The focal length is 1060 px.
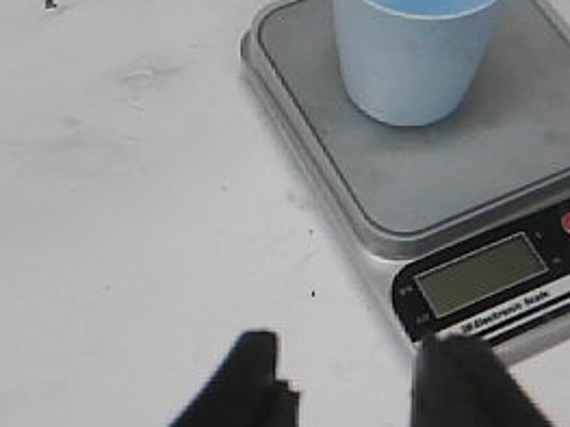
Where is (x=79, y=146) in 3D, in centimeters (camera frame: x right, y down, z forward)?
(-9.5, -3.1, 50.0)

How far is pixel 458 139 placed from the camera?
0.454m

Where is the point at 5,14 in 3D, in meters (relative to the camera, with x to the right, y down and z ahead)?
(-0.140, -0.101, 0.546)

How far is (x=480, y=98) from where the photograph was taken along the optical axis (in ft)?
1.531

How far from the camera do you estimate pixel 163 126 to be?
19.96 inches

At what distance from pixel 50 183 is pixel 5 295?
5.9 cm

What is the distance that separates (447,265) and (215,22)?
19.0 centimetres

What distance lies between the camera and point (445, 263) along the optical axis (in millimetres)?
438

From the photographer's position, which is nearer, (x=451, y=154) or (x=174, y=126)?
(x=451, y=154)

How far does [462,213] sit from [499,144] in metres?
0.040

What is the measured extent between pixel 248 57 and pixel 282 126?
1.49 inches

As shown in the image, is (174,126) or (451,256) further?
(174,126)

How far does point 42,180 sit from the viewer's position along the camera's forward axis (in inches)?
19.28

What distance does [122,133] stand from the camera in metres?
0.504

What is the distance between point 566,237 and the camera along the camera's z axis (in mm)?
445

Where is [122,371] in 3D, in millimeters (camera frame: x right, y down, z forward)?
(-65, 63, 437)

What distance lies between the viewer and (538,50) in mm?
484

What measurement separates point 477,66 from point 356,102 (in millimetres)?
62

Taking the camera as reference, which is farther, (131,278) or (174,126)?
(174,126)

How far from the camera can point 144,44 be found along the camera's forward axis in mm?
535

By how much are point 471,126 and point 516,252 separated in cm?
5.9
